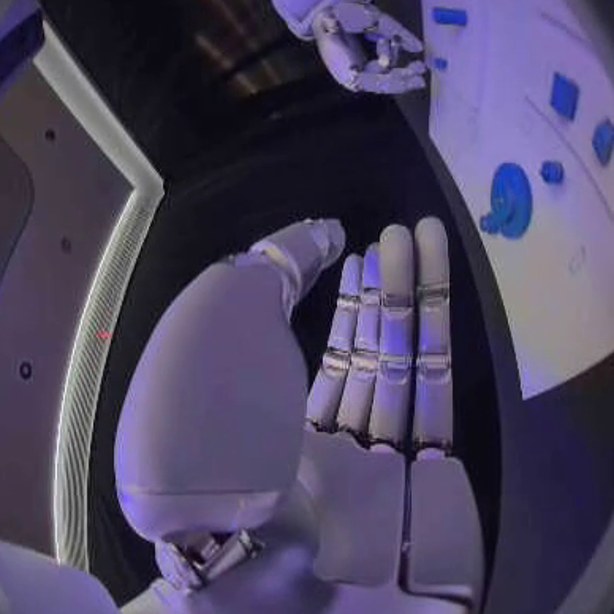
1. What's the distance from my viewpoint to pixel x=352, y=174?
I'd say 833 millimeters.
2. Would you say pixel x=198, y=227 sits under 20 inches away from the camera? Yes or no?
No.
